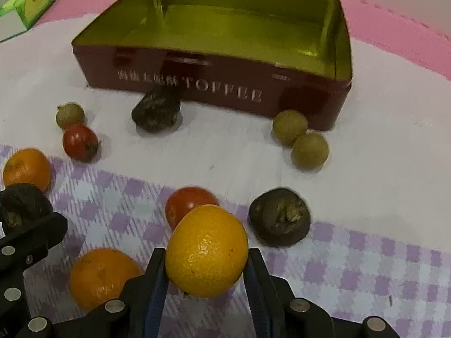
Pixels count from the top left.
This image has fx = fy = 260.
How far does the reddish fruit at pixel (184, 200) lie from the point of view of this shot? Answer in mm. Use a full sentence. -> The depth of the reddish fruit at pixel (184, 200) is 140 millimetres.
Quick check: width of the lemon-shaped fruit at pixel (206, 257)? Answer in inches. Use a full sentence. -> Side to side, the width of the lemon-shaped fruit at pixel (206, 257) is about 1.3 inches.
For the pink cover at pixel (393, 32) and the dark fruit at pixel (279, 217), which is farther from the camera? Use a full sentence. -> Measured from the camera, the farther of the pink cover at pixel (393, 32) and the dark fruit at pixel (279, 217) is the pink cover.
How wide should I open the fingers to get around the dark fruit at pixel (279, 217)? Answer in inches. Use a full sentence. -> A gripper closing on the dark fruit at pixel (279, 217) needs an opening of about 1.3 inches.
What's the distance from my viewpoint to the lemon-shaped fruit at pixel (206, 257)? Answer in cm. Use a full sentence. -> Looking through the camera, the lemon-shaped fruit at pixel (206, 257) is about 9.9 centimetres away.
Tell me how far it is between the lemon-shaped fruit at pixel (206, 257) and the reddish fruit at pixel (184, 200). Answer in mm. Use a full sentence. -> A string stretched from the lemon-shaped fruit at pixel (206, 257) to the reddish fruit at pixel (184, 200) would measure 47 millimetres.
